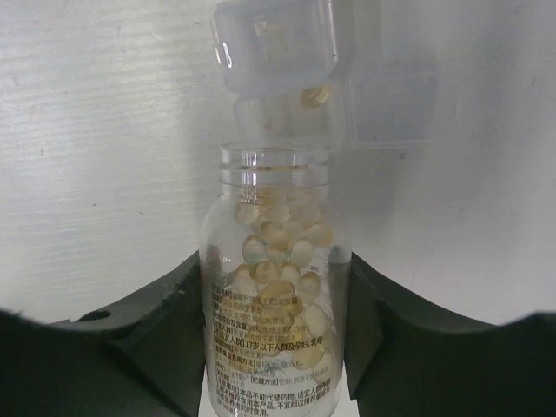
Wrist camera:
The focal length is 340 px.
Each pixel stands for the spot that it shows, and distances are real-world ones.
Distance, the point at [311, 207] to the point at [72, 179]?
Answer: 130 mm
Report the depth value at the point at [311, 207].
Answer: 103 mm
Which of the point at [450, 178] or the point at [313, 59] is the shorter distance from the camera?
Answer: the point at [313, 59]
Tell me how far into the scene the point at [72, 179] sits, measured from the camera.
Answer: 167 mm
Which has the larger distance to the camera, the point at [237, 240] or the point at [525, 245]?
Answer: the point at [525, 245]
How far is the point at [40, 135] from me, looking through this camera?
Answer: 155 mm
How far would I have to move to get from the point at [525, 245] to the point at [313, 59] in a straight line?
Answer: 147 mm
